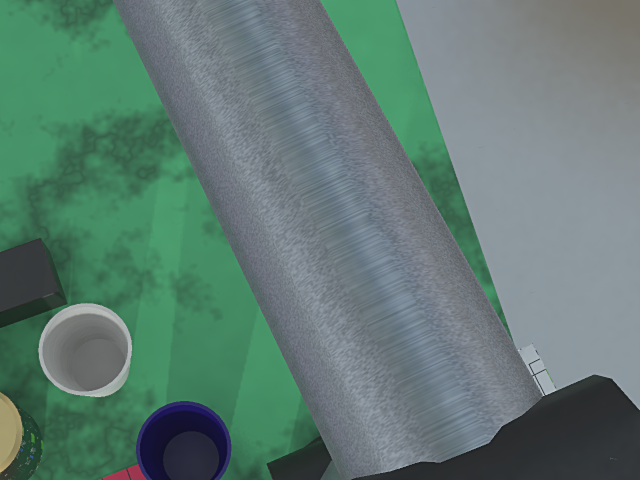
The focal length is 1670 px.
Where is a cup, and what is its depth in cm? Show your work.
Location: (183, 443)
Endpoints: (137, 440), (230, 440)
Size in the image = 230 - 137 = 93 px
Real size: about 7.3 cm
Depth = focal length * real size / size in the image = 1670 * 7.3 / 93 = 131.1 cm
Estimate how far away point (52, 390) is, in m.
1.410
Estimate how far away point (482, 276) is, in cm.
143.4
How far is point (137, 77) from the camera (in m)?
1.474
